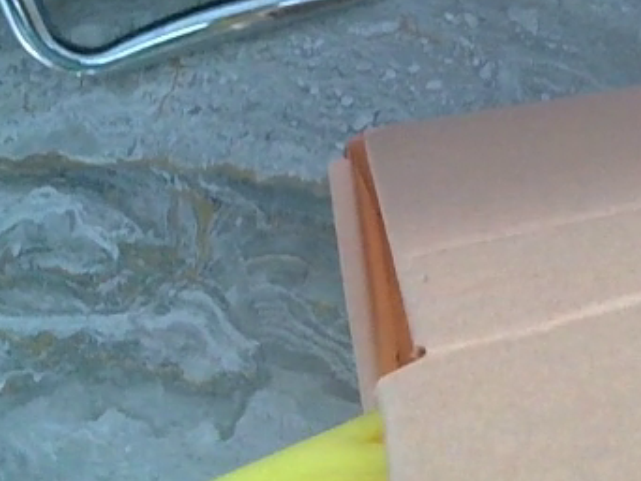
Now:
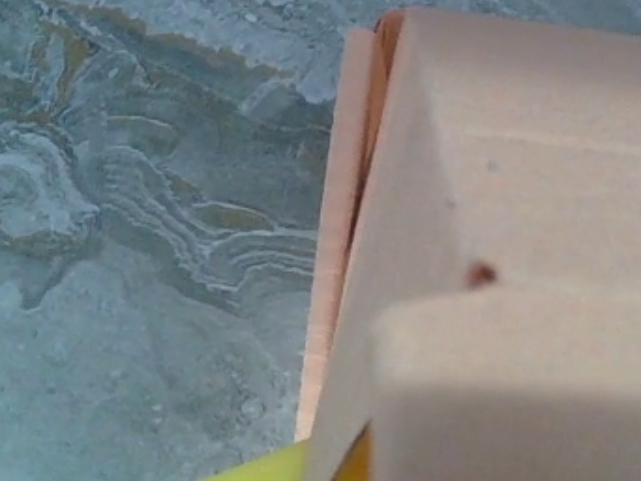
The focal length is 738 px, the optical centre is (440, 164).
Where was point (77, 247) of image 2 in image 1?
[251, 380]
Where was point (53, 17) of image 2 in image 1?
[176, 183]
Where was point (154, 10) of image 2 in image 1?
[258, 157]
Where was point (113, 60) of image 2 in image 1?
[235, 210]
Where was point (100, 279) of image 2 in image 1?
[276, 403]
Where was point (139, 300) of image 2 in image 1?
[313, 413]
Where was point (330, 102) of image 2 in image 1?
hidden
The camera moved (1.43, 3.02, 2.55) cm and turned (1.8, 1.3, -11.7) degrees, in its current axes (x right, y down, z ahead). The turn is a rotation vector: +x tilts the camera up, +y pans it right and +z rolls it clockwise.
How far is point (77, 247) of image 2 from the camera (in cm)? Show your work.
In image 1: (251, 380)
Lens distortion: small
Without the rotation = (251, 380) rotated by (-1.8, -1.3, 11.7) degrees = (188, 361)
Shift in y = 361 - 247 = 114 px
Pixels from centre = 361 - 164 = 197 px
Depth = (focal length · move down - pixels from centre · move ahead) / shift = (738 · 3.02 - 197 · 2.55) / 114 = (2228.76 - 502.35) / 114 = 1726.41 / 114 = 15.1 cm
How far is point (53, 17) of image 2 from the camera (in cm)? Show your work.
In image 1: (176, 183)
Lens distortion: small
Without the rotation = (176, 183) rotated by (-1.8, -1.3, 11.7) degrees = (156, 150)
Shift in y = 150 - 17 = 133 px
Pixels from centre = 150 - 164 = -14 px
Depth = (focal length · move down - pixels from centre · move ahead) / shift = (738 · 3.02 - (-14) · 2.55) / 133 = (2228.76 - (-35.7)) / 133 = 2264.46 / 133 = 17.0 cm
